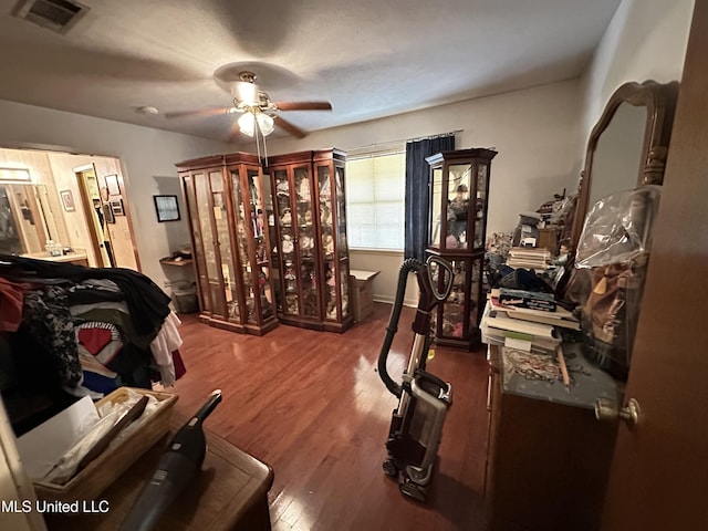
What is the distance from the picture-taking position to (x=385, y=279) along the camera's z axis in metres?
4.16

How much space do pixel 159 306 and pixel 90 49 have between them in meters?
1.95

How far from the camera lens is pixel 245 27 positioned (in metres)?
1.70

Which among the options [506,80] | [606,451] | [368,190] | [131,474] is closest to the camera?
[131,474]

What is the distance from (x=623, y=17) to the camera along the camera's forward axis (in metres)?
1.63

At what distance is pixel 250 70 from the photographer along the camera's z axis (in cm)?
225

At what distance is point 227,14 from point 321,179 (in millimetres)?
1630

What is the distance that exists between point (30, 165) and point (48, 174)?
0.19m

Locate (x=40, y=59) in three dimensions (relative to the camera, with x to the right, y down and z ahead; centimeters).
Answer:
(-220, -145, 196)

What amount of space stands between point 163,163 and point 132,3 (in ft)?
9.31

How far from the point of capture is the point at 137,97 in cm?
271

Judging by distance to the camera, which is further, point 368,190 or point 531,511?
point 368,190

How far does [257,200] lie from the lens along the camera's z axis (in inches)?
127

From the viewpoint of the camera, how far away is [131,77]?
7.53 feet

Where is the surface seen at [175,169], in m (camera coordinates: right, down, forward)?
(-2.59, -1.39, 4.05)

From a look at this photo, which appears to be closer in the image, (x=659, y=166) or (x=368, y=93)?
(x=659, y=166)

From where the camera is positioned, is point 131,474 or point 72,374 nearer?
point 131,474

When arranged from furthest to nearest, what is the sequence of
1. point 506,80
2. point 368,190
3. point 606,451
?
point 368,190 → point 506,80 → point 606,451

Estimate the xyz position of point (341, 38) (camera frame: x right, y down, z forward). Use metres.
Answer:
(-0.09, -1.54, 1.89)

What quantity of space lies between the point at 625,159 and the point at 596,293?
800 mm

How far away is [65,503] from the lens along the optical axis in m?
0.57

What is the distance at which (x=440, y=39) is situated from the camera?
6.40ft

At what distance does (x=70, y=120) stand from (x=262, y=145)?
233 centimetres
